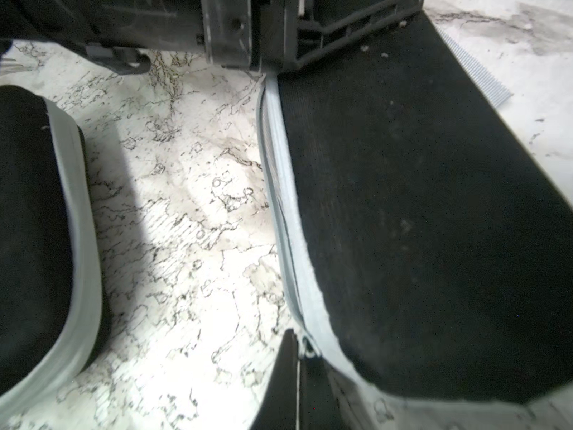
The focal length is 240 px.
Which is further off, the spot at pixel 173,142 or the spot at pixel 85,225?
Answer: spot at pixel 173,142
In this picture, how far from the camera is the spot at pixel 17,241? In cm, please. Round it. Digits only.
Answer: 11
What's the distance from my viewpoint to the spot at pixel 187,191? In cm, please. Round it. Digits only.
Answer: 15
